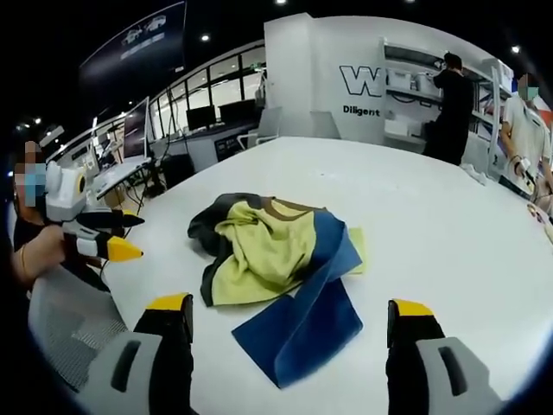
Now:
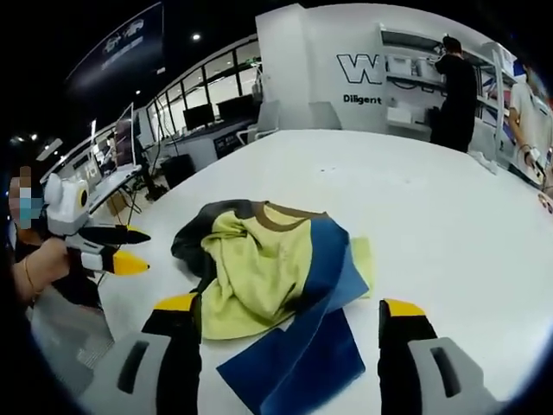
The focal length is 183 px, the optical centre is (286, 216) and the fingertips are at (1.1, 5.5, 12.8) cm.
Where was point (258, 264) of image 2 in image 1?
[271, 242]
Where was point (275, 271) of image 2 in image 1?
[286, 248]
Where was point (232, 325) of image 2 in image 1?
[248, 292]
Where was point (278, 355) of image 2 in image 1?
[288, 318]
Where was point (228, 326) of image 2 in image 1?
[244, 293]
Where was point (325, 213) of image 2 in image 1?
[324, 209]
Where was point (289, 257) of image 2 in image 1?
[298, 236]
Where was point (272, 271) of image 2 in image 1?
[284, 249]
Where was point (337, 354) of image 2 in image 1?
[338, 314]
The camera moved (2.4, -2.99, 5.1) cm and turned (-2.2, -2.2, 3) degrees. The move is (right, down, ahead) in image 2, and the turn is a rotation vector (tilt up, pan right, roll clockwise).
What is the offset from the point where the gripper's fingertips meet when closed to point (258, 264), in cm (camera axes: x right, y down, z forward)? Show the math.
Match in image 1: (271, 242)
Lens distortion: small
With the camera's turn undone = (271, 242) rotated by (2.2, 2.2, -3) degrees = (279, 235)
Shift in y = 235 − 264 = -29 px
Pixels from centre = 235 − 216 = 19 px
Depth = (focal length × move down − pixels from centre × move ahead) ÷ shift = (183 × (-2.99) − 19 × 5.1) ÷ (-29) = (-547.17 − 96.9) ÷ (-29) = -644.07 ÷ (-29) = 22.2 cm
Right of the camera ≈ -3.4 cm
Down from the camera ≈ 6.0 cm
Offset = (right, down, depth) − fingertips = (-3.4, 6.0, 22.2) − (1.1, 5.5, 12.8) = (-4.5, 0.5, 9.4) cm
Between the fingers? no
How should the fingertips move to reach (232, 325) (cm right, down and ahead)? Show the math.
Match in image 1: (248, 292)
Lens distortion: too large to triangulate
Depth ≈ 17.4 cm
Right of the camera ≈ -6.1 cm
Down from the camera ≈ 12.4 cm
Offset = (right, down, depth) − fingertips = (-6.1, 12.4, 17.4) − (1.1, 5.5, 12.8) = (-7.2, 6.9, 4.6) cm
Between the fingers? no
